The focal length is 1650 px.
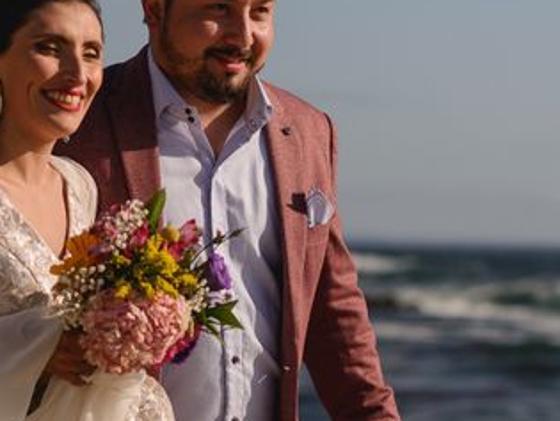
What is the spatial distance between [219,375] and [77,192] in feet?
1.58

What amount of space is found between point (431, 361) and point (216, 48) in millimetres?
20043

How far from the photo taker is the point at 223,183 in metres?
3.50

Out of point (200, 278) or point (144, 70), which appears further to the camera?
point (144, 70)

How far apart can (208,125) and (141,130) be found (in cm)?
17

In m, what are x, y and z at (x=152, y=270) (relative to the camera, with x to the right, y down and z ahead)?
(-0.22, 0.11, 2.89)

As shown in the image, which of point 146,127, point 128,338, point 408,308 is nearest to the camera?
point 128,338

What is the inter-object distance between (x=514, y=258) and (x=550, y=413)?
54926mm

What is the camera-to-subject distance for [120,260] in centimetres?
288

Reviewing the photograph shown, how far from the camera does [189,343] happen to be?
10.3 ft

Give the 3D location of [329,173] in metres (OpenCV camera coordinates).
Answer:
(0.11, -0.08, 3.73)

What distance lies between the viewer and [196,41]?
11.4 feet

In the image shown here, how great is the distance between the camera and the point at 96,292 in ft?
9.38

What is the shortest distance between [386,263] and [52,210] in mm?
51684

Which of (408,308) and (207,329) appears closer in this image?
(207,329)

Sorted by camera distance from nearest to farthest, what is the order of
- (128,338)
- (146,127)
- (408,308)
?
(128,338), (146,127), (408,308)

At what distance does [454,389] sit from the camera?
1968 cm

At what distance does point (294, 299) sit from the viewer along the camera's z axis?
3.50 m

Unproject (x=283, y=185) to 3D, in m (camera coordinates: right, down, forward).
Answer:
(0.01, -0.05, 3.55)

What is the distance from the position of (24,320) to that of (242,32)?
0.85 m

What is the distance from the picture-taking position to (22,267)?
3.04 meters

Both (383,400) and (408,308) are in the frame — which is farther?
(408,308)

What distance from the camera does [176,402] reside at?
3.39 metres
